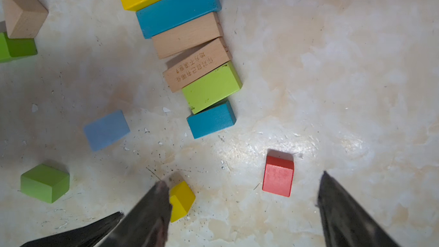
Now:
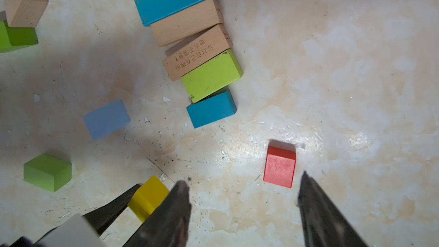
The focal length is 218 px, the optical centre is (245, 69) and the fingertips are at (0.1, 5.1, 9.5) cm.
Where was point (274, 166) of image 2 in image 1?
[272, 176]
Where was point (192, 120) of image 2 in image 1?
[192, 130]
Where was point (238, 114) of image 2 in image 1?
[238, 125]
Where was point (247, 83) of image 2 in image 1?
[246, 95]
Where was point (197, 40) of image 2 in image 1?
[198, 53]
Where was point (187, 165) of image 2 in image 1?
[186, 174]
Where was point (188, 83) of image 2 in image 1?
[189, 94]
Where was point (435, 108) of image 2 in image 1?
[426, 119]
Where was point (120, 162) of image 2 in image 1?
[118, 172]
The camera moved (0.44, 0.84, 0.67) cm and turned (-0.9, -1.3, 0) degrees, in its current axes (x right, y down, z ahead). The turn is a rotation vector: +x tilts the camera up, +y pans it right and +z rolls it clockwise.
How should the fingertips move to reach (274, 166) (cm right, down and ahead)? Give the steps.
Same point in image 1: (272, 176)
Lens distortion: small
Corrected for the turn = (272, 176) rotated by (0.9, 1.3, 0) degrees = (277, 172)
Shift in y = 172 - 166 = 6 px, too small to triangulate
Estimated depth ~ 22.6 cm
Right of the camera ~ 3.0 cm
Down from the camera ~ 9.4 cm
From the fingertips = (right, down, depth) - fingertips = (3.0, 9.4, 22.6) - (0.1, 5.1, 9.5) = (2.9, 4.3, 13.1) cm
Between the fingers? no
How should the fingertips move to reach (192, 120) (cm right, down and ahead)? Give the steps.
Same point in image 1: (192, 130)
Lens distortion: small
Corrected for the turn = (192, 130) rotated by (0.9, 1.3, 0) degrees = (197, 126)
Shift in y = 126 - 120 = 6 px, too small to triangulate
Estimated depth ~ 24.1 cm
Right of the camera ~ -5.8 cm
Down from the camera ~ 5.2 cm
From the fingertips = (right, down, depth) - fingertips = (-5.8, 5.2, 24.1) - (0.1, 5.1, 9.5) = (-5.9, 0.1, 14.6) cm
Between the fingers? no
